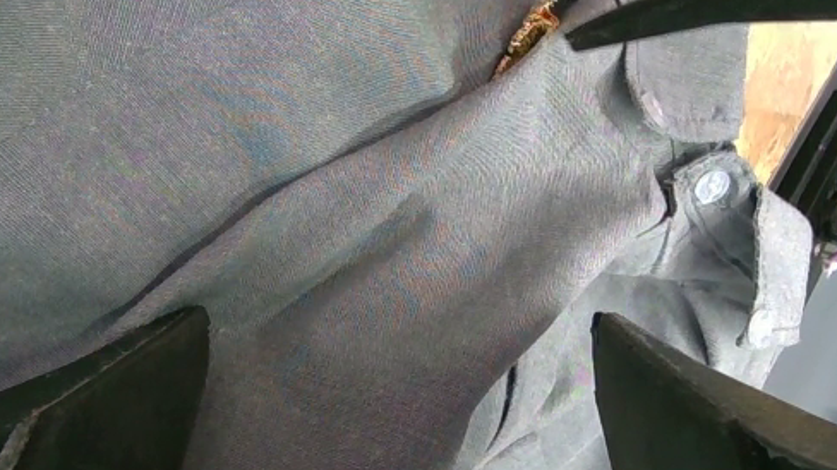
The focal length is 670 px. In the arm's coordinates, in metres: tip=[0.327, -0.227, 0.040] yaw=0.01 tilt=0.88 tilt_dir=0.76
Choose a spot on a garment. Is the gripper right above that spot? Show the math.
Garment: pixel (189, 36)
Where the gripper would land: (394, 323)
Gap right in the picture ≈ -0.031 m
Gap up in the picture ≈ 0.061 m
Picture right, in the arm's axes = (cos(yaw), sin(yaw)) = (cos(0.01), sin(0.01)) = (1.000, 0.010)
Picture up, in the arm's axes = (-sin(yaw), cos(yaw)) = (-0.010, 1.000)
Move = gap right × picture right + gap up × picture up = -0.031 × (1.000, 0.010) + 0.061 × (-0.010, 1.000) = (-0.032, 0.061) m
Target = tip + move = (0.327, -0.227) + (-0.032, 0.061) = (0.295, -0.166) m
Distance to move = √((-0.032)² + 0.061²) = 0.069 m
Lined up (within 0.02 m)? 0.069 ≥ 0.02, so no
